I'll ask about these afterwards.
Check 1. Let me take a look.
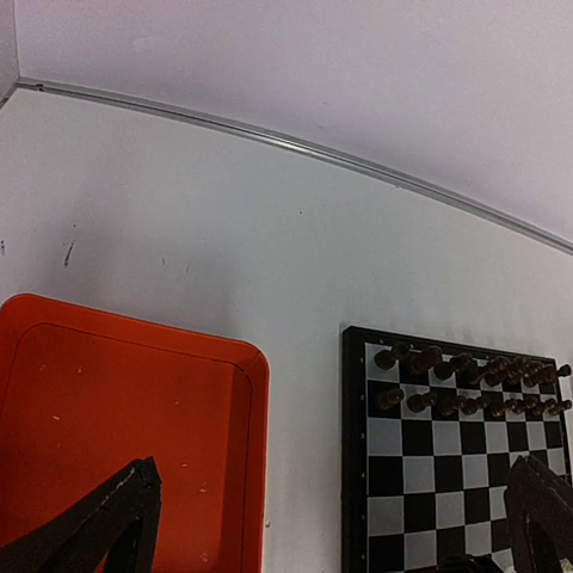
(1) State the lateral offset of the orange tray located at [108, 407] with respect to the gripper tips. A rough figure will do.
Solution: left 6 inches
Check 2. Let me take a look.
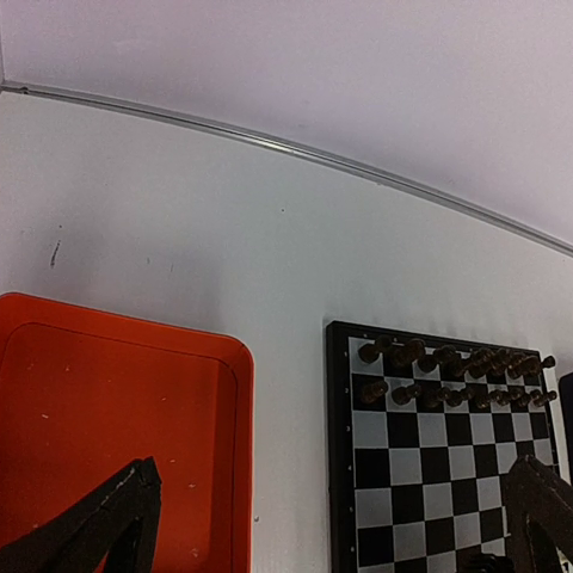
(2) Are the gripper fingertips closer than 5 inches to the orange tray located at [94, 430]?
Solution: no
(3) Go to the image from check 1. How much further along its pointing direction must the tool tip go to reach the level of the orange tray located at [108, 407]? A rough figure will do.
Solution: 5 inches
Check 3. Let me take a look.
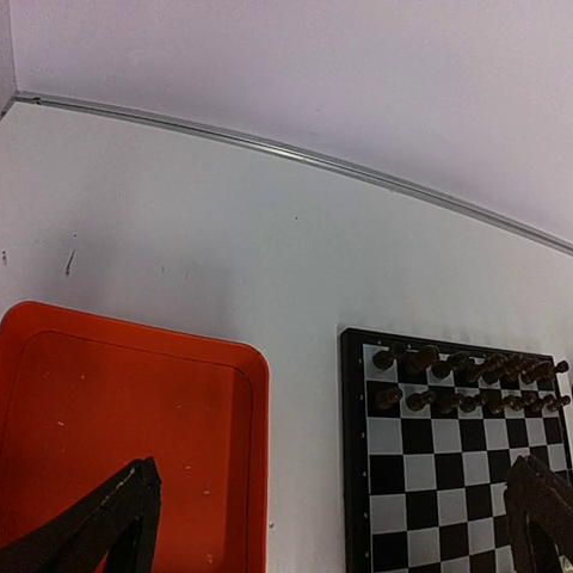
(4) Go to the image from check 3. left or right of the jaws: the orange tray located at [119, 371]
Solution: left
